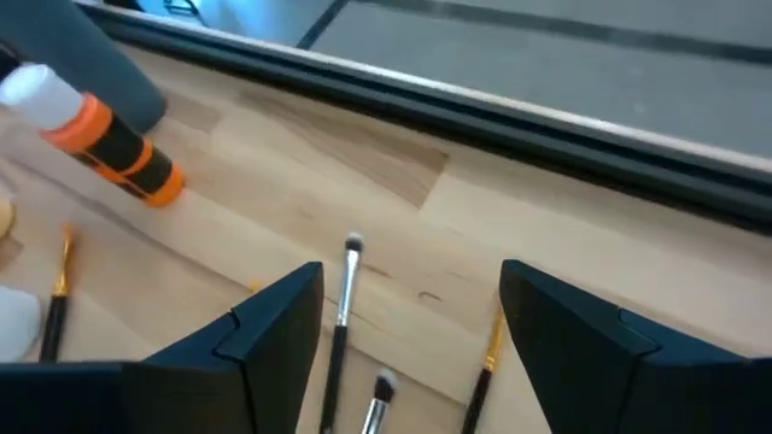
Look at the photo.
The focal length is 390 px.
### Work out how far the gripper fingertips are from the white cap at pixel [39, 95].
20.9 cm.

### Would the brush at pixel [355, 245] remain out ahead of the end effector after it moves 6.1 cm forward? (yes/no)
Yes.

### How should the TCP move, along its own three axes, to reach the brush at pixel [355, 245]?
Left 2.6 cm, down 3.7 cm and forward 10.1 cm.

